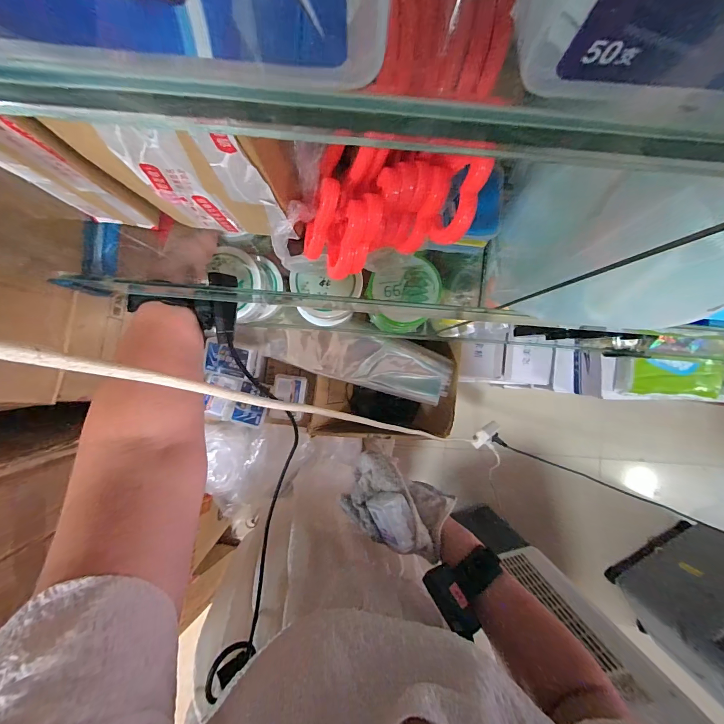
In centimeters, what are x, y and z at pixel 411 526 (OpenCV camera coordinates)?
(6.2, 20.4, 42.4)

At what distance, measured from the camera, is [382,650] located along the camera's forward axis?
0.236 m

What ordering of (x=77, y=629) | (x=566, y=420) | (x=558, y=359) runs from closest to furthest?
1. (x=77, y=629)
2. (x=558, y=359)
3. (x=566, y=420)

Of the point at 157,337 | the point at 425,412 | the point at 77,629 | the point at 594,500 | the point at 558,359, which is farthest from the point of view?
the point at 594,500

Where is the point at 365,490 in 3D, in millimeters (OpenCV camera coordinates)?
(5, 191, 506)

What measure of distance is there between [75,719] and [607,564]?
1.664 metres

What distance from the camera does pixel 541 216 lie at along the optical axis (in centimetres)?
25.1

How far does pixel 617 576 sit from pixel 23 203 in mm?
1865

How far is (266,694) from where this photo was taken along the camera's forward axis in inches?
7.59

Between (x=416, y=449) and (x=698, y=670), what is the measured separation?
1.013 metres

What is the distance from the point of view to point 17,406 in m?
0.401

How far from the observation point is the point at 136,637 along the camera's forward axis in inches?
6.78

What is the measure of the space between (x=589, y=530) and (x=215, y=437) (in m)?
1.408

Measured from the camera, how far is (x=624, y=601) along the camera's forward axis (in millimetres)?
1260

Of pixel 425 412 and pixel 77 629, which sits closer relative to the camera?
pixel 77 629

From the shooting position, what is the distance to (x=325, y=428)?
69.3 centimetres

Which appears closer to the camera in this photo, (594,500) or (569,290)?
(569,290)

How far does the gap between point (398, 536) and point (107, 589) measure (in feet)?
1.038

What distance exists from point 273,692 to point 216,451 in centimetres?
58.1

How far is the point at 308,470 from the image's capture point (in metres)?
0.804

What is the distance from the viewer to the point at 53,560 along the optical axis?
0.199 meters

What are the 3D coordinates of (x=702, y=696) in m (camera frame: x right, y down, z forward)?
(1.060, 1.041, 1.059)

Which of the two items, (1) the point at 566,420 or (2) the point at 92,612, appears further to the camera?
(1) the point at 566,420
